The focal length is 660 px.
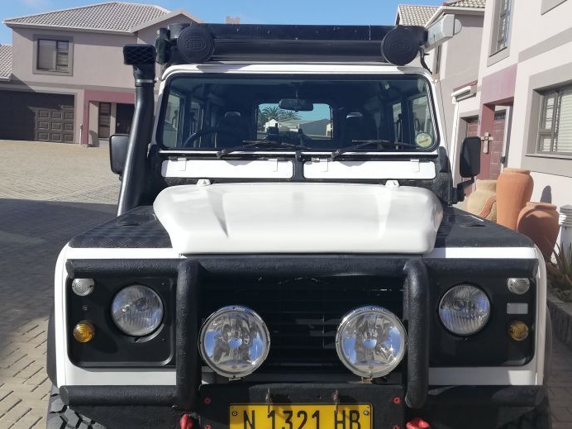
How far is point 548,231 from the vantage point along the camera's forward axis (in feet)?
24.8

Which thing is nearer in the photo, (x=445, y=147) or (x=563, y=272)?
(x=445, y=147)

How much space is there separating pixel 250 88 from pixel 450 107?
1673cm

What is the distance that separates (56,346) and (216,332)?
0.65 m

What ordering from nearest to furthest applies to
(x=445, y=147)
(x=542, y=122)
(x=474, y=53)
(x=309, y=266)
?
(x=309, y=266), (x=445, y=147), (x=542, y=122), (x=474, y=53)

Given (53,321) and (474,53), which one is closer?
(53,321)

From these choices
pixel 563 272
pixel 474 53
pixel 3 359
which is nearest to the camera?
pixel 3 359

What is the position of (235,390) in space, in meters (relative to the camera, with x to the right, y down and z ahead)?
(-0.18, 0.65, 2.45)

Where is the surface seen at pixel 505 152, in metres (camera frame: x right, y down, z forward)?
(4.35, -1.23, 13.09)

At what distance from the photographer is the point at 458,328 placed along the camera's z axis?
2534 mm

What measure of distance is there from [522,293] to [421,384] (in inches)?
21.0

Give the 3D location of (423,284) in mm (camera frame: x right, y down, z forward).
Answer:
(494, 252, 2383)

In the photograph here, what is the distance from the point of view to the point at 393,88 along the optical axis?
4011mm

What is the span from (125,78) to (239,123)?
28.7 metres

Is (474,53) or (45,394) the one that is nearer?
(45,394)

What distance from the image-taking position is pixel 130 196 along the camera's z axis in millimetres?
3658

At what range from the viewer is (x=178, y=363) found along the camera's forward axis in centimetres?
240

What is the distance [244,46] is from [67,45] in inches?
1171

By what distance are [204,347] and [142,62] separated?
6.32ft

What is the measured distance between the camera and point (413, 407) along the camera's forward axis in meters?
2.44

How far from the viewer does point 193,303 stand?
2.39m

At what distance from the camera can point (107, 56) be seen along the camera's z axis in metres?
31.2

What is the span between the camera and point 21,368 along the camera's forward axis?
4645mm
